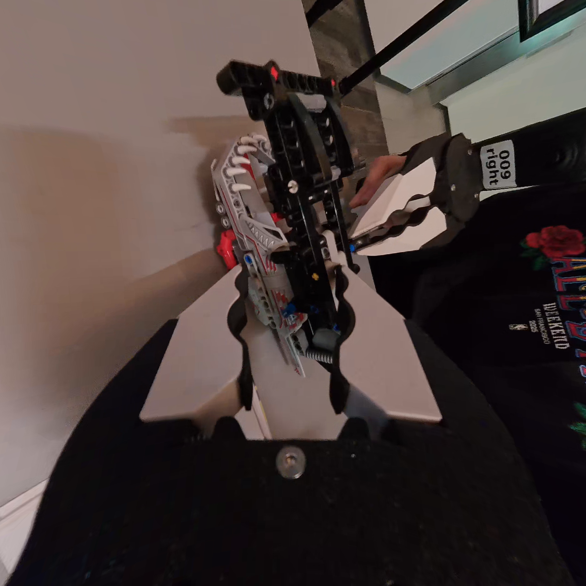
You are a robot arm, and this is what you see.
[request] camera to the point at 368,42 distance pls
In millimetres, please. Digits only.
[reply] 2103
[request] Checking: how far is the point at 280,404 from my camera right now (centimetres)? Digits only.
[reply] 20.5
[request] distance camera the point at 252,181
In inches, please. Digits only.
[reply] 5.7
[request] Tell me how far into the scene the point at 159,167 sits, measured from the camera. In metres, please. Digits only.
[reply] 0.149
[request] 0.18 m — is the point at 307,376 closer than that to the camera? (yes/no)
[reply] No.
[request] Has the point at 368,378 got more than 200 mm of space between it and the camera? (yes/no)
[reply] No.
